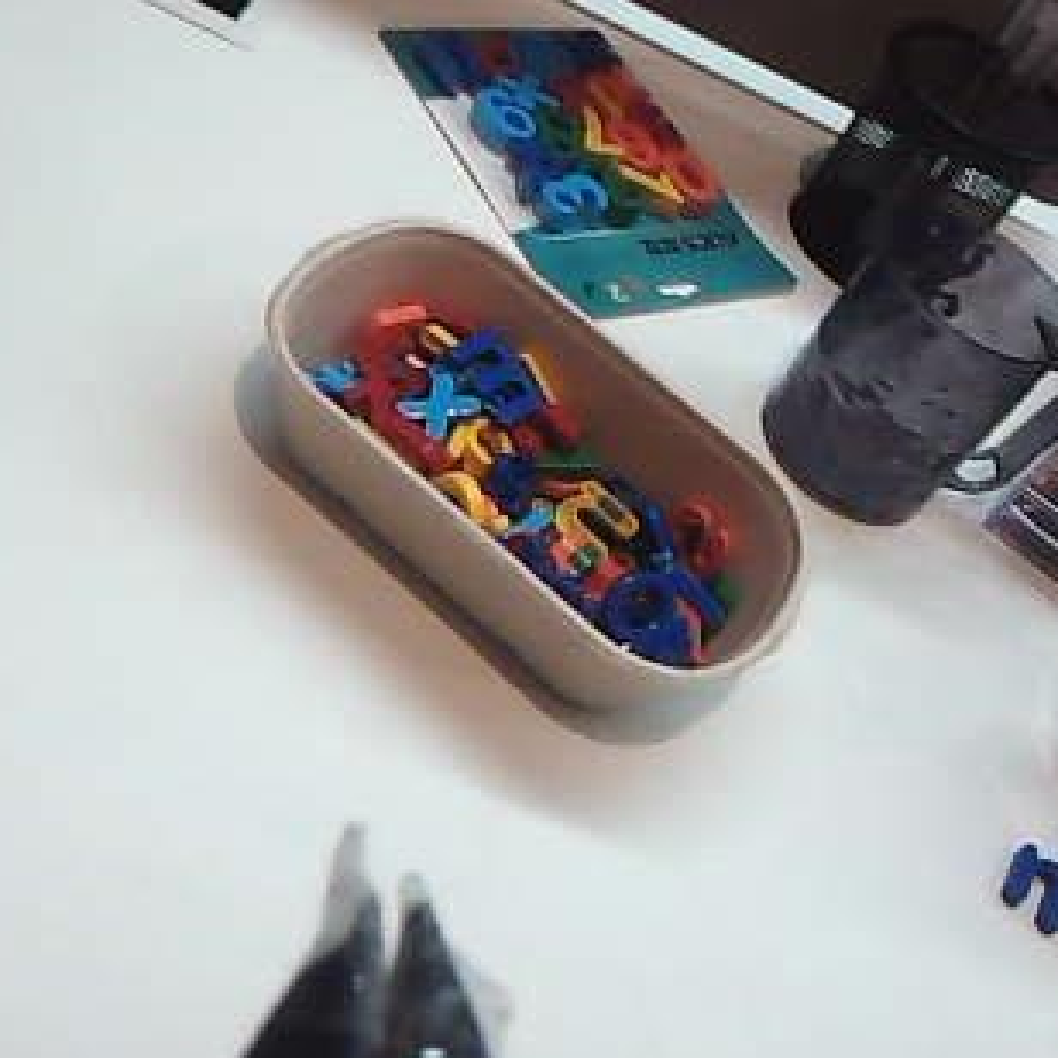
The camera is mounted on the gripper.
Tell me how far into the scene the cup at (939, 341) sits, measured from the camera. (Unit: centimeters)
54.2
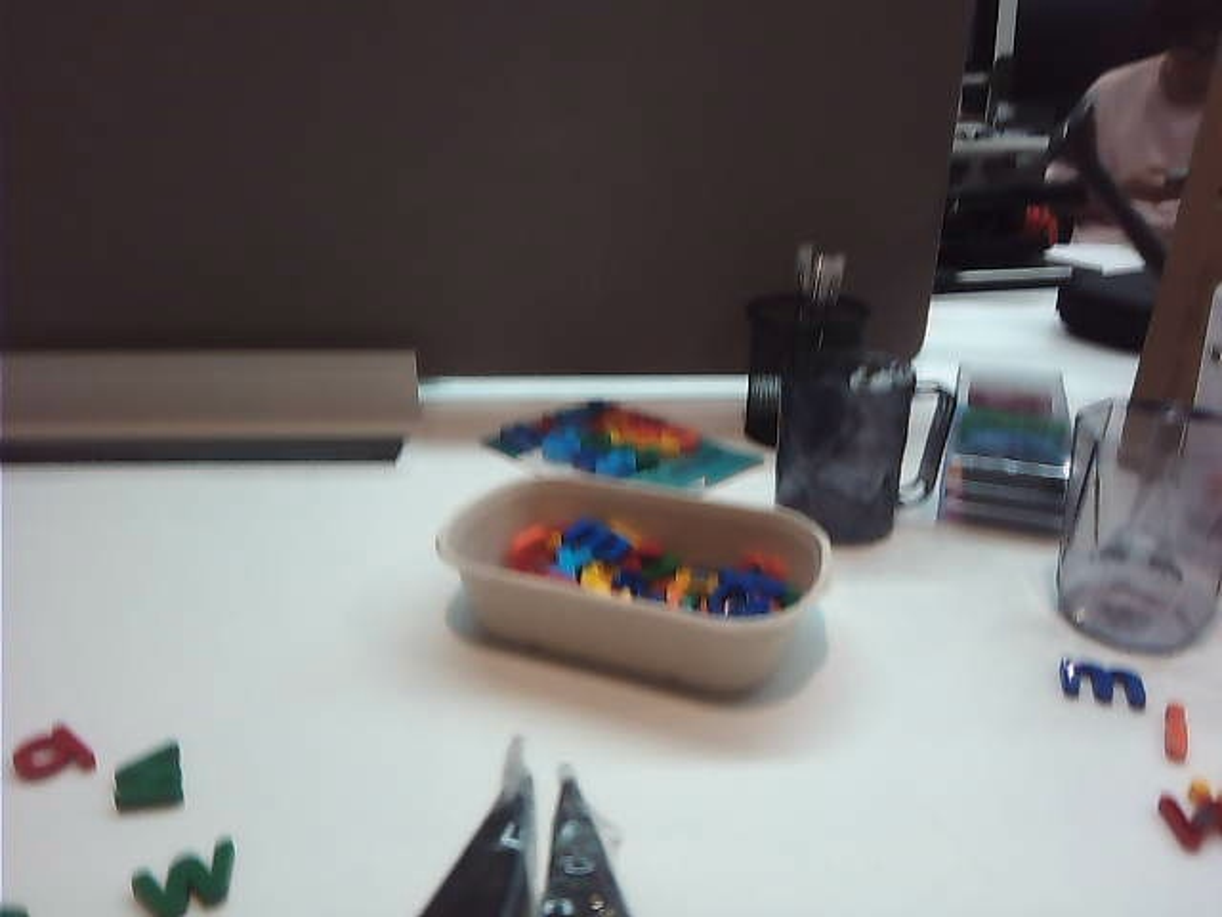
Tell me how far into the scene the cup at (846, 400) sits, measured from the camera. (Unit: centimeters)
48.2
